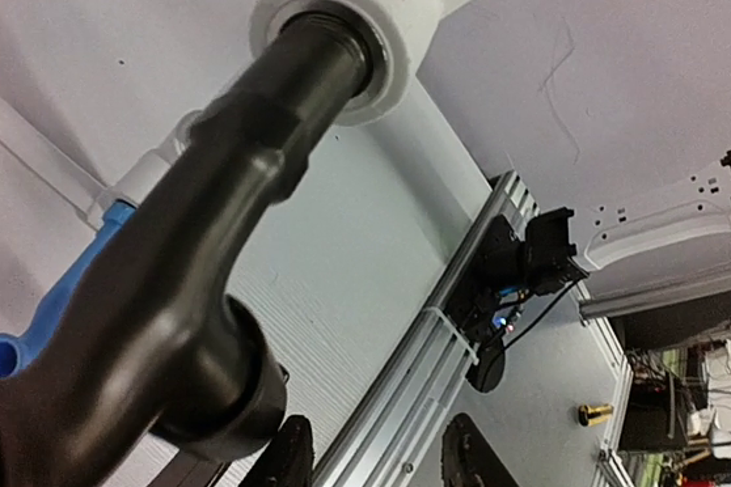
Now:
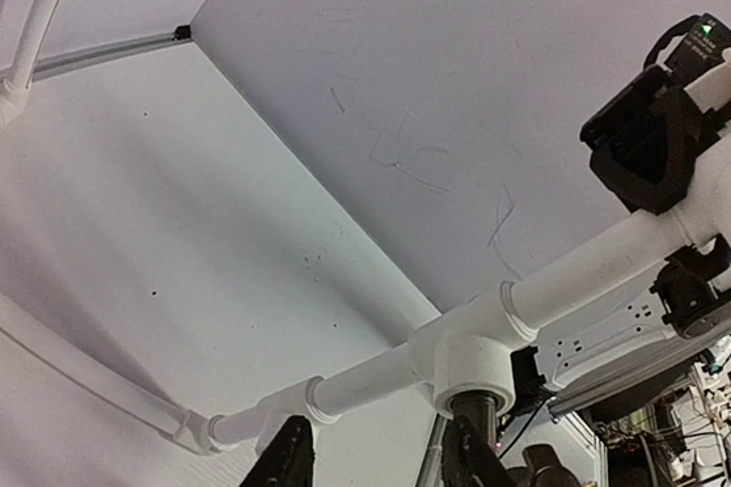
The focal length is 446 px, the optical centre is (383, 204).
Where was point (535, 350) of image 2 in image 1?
[570, 213]
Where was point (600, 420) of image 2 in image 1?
[633, 349]
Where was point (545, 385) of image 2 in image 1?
[575, 258]
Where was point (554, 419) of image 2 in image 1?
[583, 321]
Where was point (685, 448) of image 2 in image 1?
[707, 405]
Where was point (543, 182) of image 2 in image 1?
[609, 22]
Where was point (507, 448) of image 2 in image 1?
[521, 334]
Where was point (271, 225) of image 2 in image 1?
hidden
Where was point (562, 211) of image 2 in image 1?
[629, 62]
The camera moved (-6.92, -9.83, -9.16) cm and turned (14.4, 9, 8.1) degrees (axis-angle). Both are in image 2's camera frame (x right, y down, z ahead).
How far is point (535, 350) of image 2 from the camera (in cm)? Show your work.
Match in image 1: (570, 213)
Lens distortion: too large to triangulate
Depth by eye: about 57.4 cm
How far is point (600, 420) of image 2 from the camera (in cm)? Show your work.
Match in image 1: (633, 349)
Lens distortion: too large to triangulate
Depth by eye: about 150.0 cm
